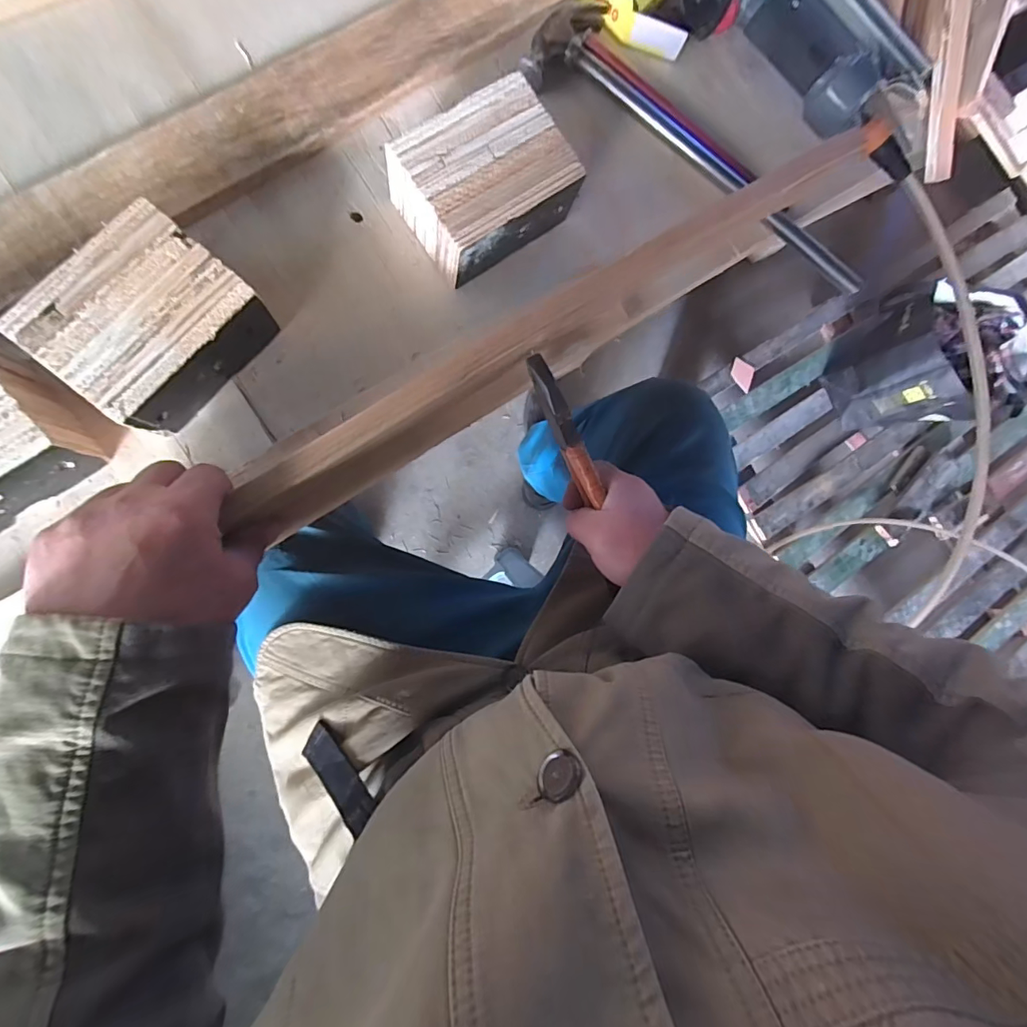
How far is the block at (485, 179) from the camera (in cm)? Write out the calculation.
Opposite edges: (406, 226), (558, 128)
True span: about 14.3 cm
Apparent span = sqrt((558 - 406)^2 + (226 - 128)^2) = 181 px
Focal length: about 480 px
Distance = focal length * true span / apparent span = 480 * 14.3 / 181 = 37.9 cm
